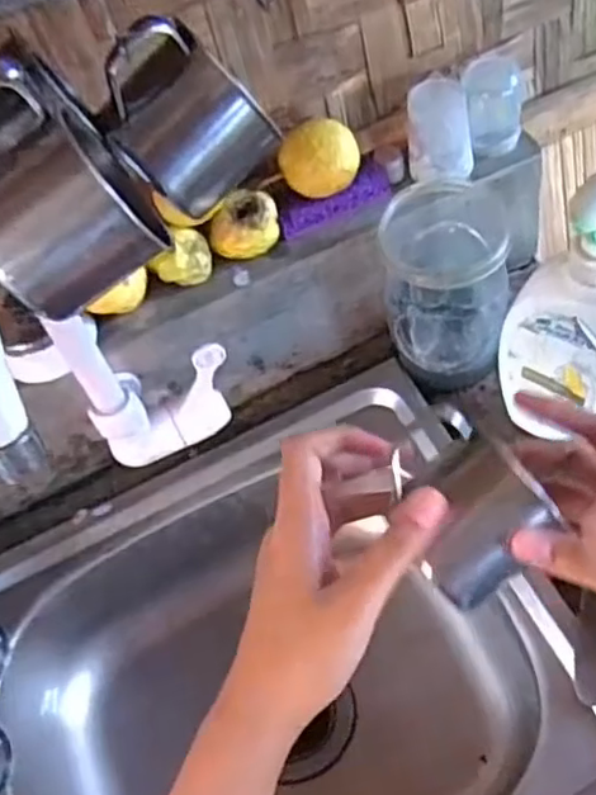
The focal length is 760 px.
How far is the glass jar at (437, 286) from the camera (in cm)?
62.7
